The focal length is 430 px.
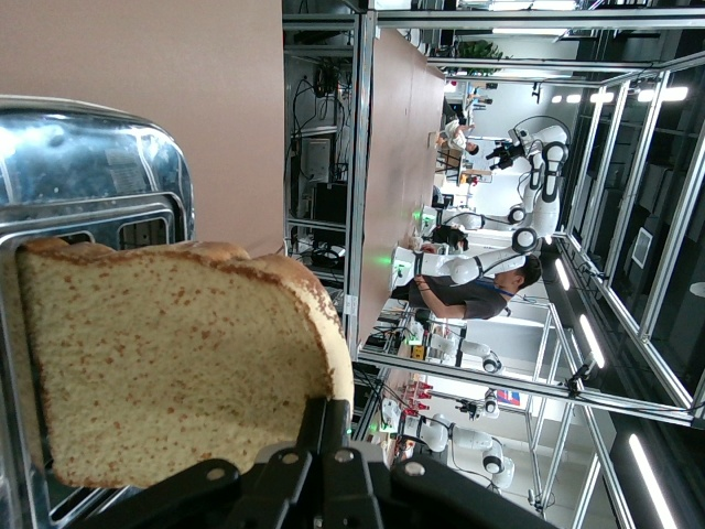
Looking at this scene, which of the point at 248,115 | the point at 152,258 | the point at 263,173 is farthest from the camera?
the point at 263,173

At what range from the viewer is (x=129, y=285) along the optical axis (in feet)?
0.522

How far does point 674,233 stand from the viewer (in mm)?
1622

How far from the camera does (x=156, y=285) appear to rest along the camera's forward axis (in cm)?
15.7

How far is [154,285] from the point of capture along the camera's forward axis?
0.157 meters

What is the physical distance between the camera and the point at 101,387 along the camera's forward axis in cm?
17.2

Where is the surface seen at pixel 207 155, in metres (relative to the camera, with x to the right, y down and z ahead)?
(-0.196, -0.147, 0.565)

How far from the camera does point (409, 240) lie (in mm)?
2519

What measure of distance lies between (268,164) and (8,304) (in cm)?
59.2

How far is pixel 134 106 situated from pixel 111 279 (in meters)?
0.351

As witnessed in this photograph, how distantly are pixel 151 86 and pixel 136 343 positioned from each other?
0.389 meters

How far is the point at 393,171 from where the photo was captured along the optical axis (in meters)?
1.823

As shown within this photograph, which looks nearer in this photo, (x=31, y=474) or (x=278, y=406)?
(x=278, y=406)

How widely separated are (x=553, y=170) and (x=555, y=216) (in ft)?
0.703

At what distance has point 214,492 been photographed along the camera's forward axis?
10.3 cm

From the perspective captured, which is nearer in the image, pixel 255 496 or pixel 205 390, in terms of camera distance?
pixel 255 496

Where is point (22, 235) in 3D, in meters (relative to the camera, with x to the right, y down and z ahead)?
(-0.131, -0.012, 0.166)

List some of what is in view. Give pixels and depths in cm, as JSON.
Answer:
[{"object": "chrome toaster", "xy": [95, 165], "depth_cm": 19.3}, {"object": "slice", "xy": [165, 365], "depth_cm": 16.4}]
